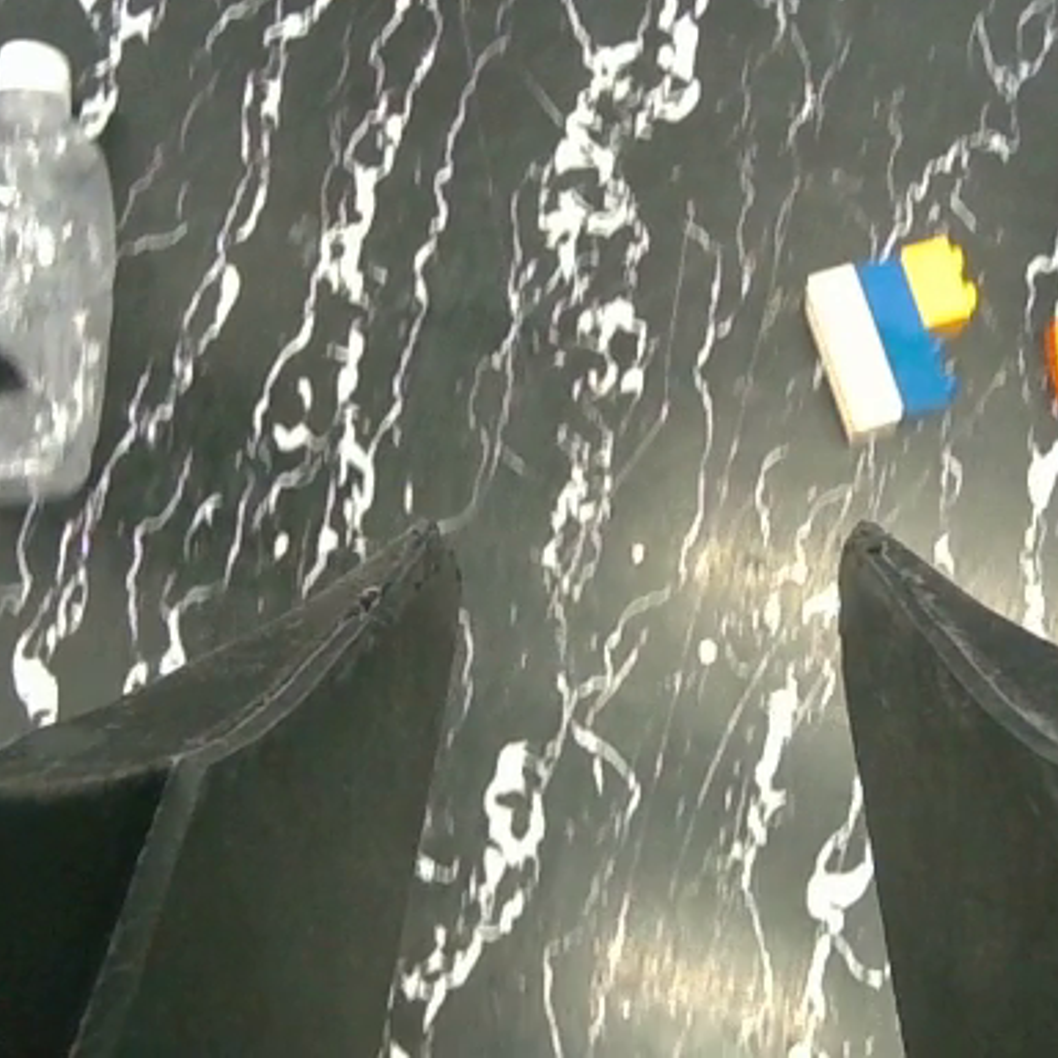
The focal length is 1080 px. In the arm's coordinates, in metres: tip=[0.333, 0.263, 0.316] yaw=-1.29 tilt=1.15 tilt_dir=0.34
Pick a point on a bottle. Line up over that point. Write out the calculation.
Bottle: pixel (23, 226)
Going straight down, the gripper lands at: (742, 665)
Error right in the picture: about -0.314 m
Error up in the picture: about 0.186 m
Picture right, in the arm's axes = (cos(yaw), sin(yaw)) = (cos(-1.29), sin(-1.29)) = (0.277, -0.961)
Picture up, in the arm's axes = (-sin(yaw), cos(yaw)) = (0.961, 0.277)
Move = error right * picture right + error up * picture up = -0.314 * (0.277, -0.961) + 0.186 * (0.961, 0.277) = (0.092, 0.353) m
Target = tip + move = (0.333, 0.263) + (0.092, 0.353) = (0.425, 0.616) m
Length of the move = sqrt(0.092^2 + 0.353^2) = 0.365 m
Lined up before the move (within 0.02 m)? 0.365 >= 0.02, so no
